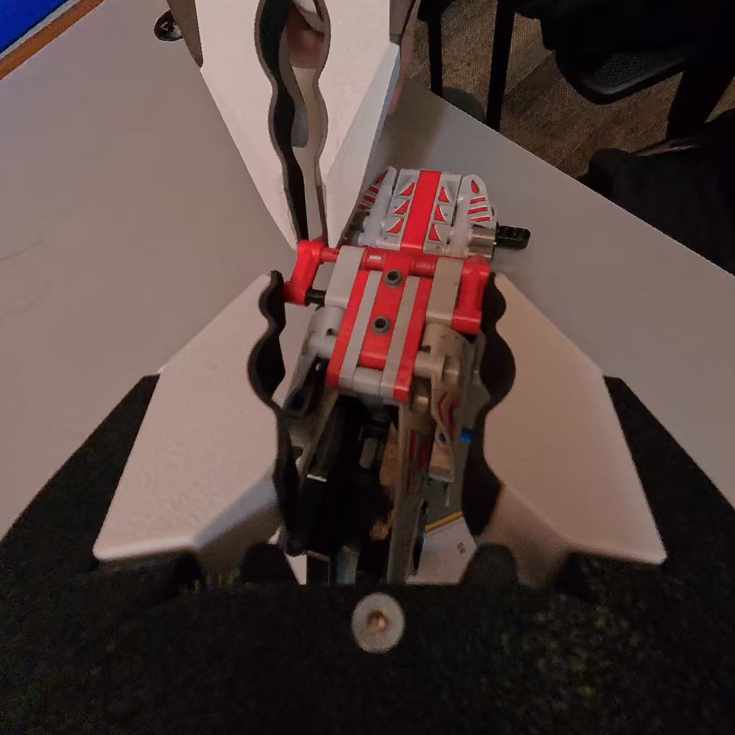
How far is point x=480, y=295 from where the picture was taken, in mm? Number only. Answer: 127
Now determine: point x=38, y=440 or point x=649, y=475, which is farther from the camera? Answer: point x=38, y=440
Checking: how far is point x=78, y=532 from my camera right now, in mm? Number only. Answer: 67
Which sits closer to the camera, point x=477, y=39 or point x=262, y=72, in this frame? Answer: point x=262, y=72
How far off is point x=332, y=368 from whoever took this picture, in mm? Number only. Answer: 125
